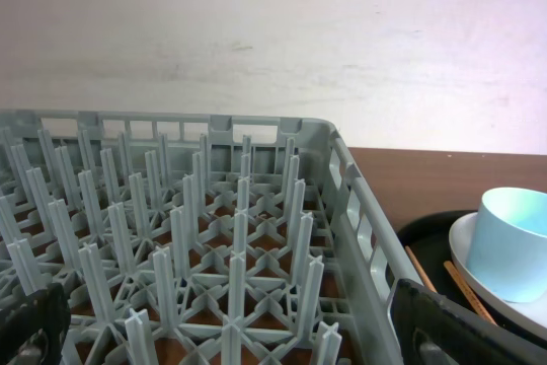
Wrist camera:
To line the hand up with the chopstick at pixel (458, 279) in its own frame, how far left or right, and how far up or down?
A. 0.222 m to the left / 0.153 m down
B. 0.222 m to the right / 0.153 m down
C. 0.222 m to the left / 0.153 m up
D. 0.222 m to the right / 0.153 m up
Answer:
B
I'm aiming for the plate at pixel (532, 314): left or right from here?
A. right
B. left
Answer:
A
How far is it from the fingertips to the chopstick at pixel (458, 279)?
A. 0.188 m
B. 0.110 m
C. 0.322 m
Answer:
C
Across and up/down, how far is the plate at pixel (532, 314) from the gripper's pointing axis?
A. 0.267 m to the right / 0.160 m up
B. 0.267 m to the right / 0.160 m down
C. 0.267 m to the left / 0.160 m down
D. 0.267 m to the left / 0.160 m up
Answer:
B
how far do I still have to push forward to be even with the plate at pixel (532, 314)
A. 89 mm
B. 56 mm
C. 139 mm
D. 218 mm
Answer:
C
